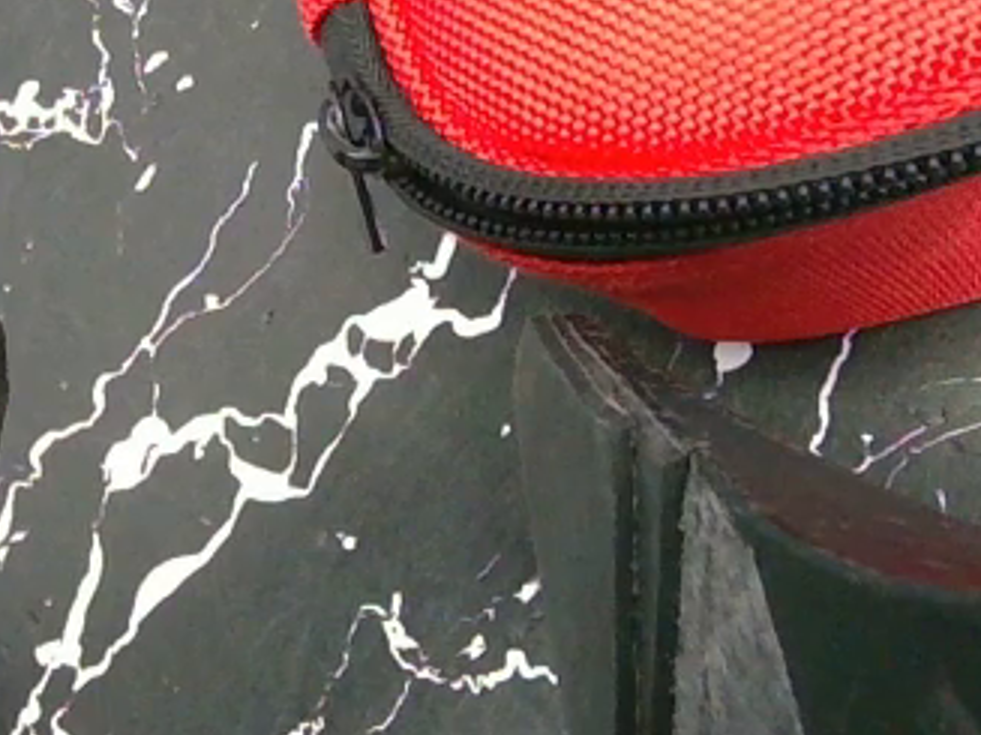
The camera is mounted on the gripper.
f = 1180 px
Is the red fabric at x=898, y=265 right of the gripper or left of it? Going by the photo, right.
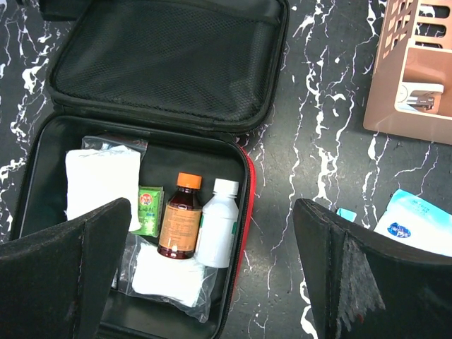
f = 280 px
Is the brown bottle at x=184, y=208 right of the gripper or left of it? Going by the photo, left.
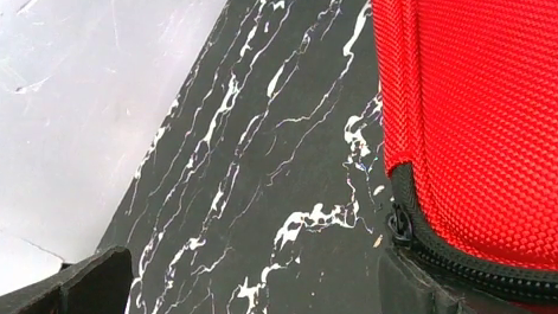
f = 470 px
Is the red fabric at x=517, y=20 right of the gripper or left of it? Going by the photo, right.
